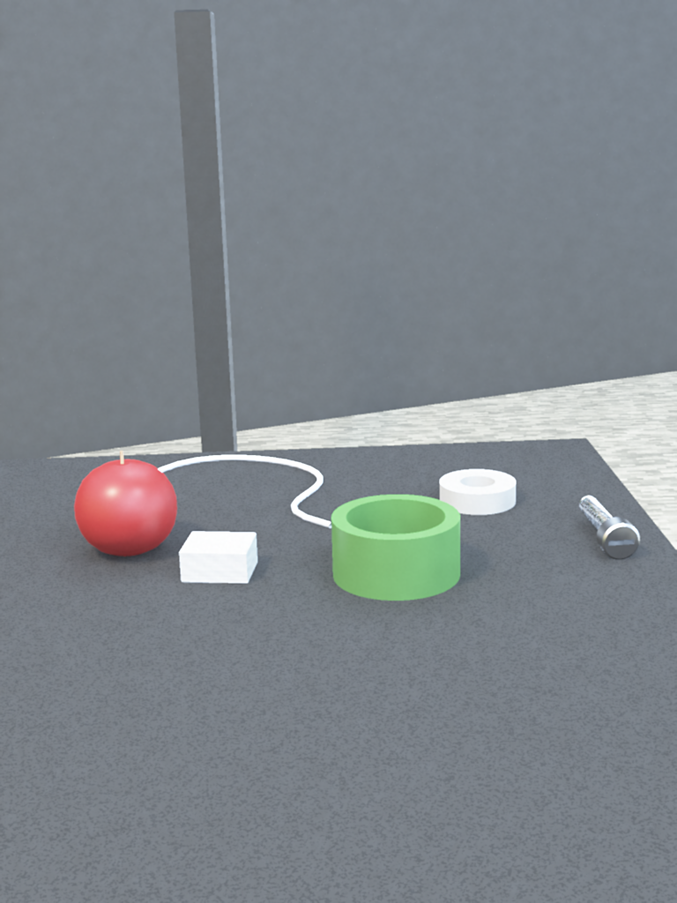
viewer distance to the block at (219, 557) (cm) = 93
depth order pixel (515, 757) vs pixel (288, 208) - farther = pixel (288, 208)
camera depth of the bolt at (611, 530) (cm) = 95
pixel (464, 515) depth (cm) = 107
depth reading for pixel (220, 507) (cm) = 110
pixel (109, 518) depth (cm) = 96
